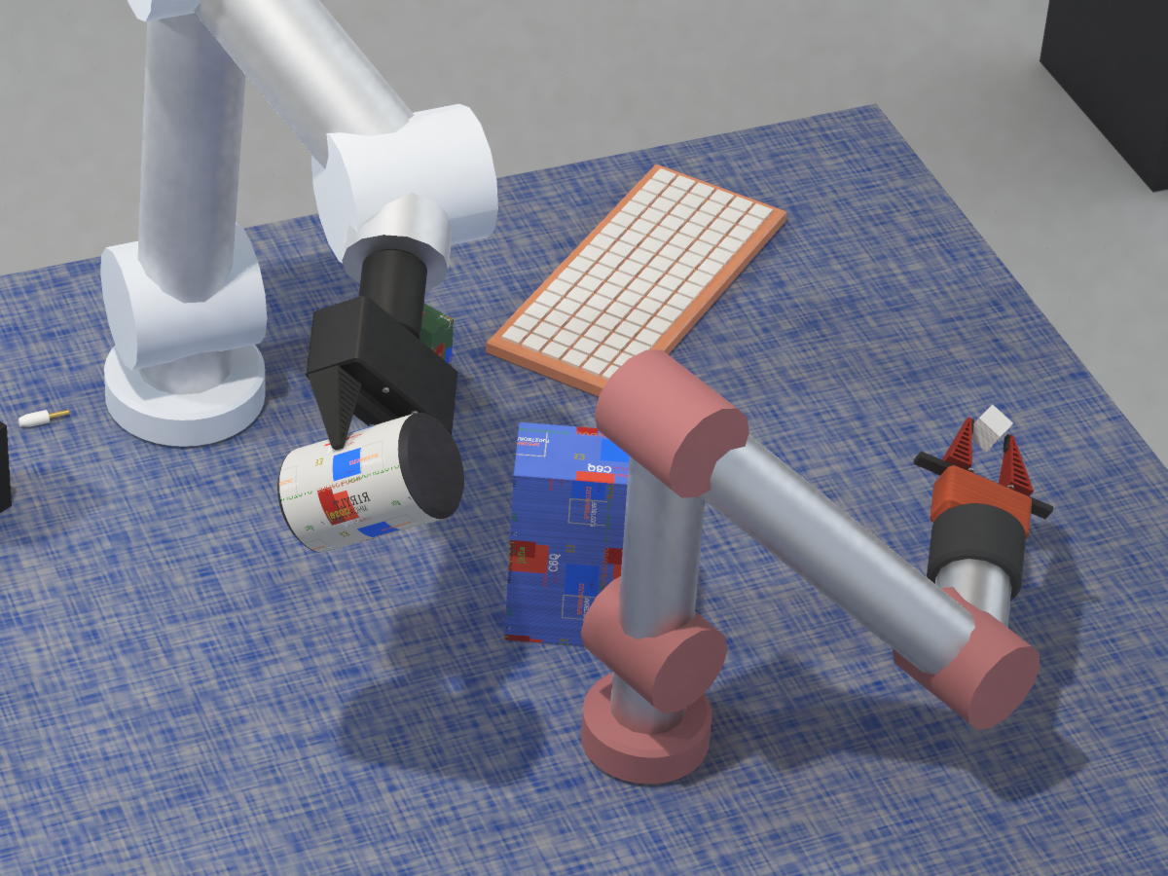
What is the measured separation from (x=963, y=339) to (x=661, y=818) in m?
0.632

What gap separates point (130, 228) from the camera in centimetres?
469.5

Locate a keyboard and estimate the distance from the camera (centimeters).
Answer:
(637, 279), 308.6 centimeters

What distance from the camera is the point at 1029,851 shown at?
103.26 inches

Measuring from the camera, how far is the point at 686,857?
260.0cm

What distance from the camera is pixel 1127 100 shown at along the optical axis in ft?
16.028

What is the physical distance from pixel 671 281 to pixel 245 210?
1.736 m

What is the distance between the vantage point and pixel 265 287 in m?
3.078

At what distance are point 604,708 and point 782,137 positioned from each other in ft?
2.621

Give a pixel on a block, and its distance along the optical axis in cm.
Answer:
(990, 427), 275.8 cm

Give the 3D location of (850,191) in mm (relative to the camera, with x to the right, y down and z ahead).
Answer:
(236, -219, 3230)

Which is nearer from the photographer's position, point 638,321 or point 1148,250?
point 638,321

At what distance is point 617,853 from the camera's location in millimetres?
2599

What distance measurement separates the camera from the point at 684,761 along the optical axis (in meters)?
2.646

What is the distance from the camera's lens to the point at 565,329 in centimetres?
303.2

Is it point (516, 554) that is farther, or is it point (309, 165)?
point (309, 165)

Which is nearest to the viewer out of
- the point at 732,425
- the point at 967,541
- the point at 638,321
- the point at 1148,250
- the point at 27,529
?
the point at 732,425

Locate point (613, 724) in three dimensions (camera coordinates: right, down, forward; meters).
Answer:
(0.022, 0.209, 2.649)

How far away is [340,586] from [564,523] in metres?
0.214
